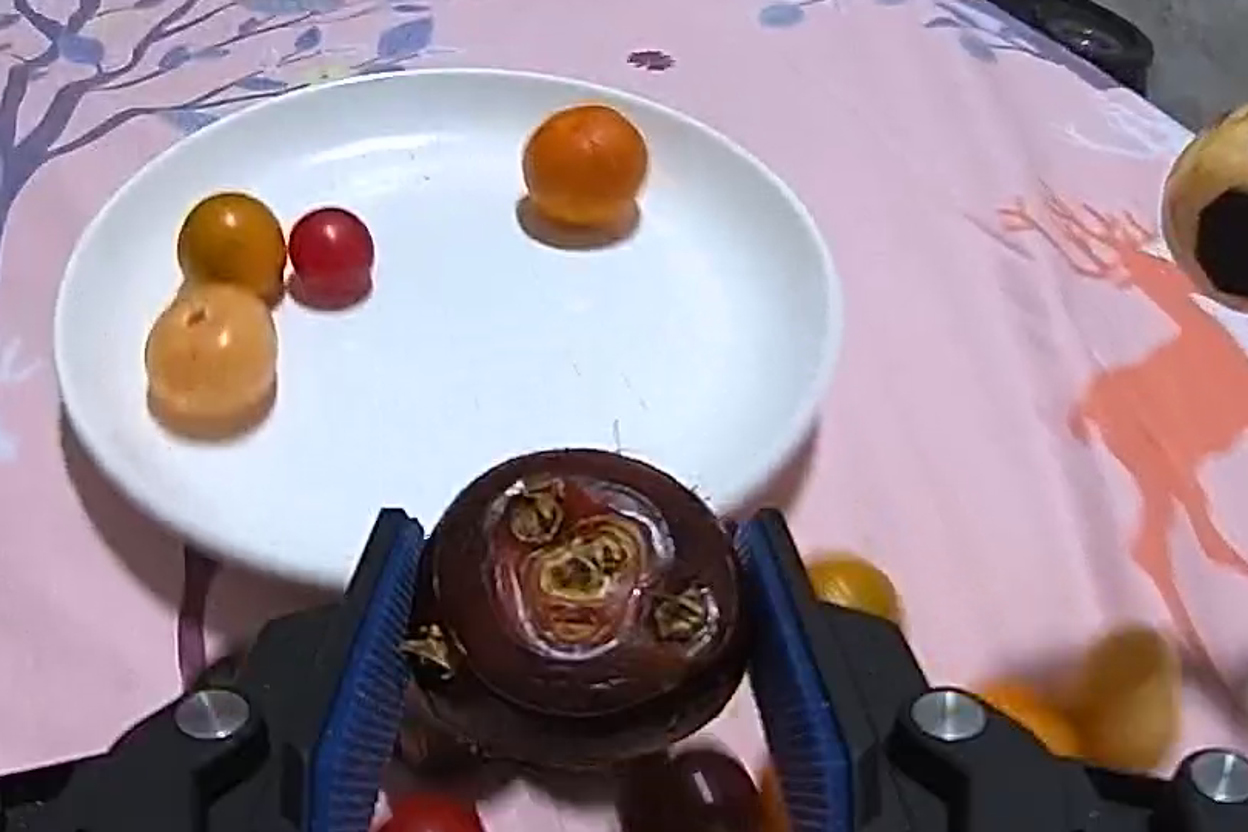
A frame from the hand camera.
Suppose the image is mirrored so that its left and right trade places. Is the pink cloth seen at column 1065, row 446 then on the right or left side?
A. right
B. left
B.
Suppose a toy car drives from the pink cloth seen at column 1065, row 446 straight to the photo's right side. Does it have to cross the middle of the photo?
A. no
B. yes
A.
